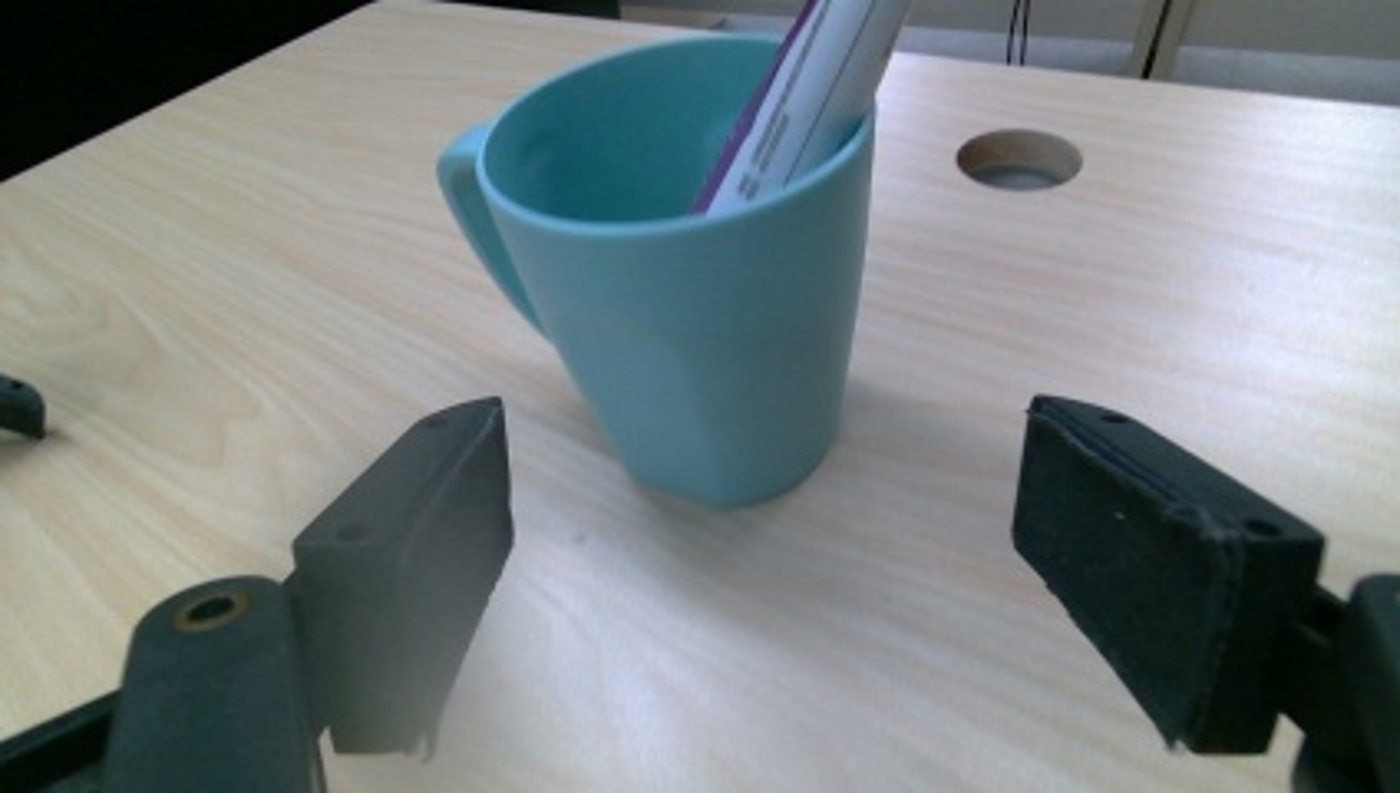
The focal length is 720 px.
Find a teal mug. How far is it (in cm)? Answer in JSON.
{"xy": [701, 282], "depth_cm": 13.6}
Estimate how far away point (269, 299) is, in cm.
31.4
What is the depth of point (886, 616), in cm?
17.7
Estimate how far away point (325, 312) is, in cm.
30.2
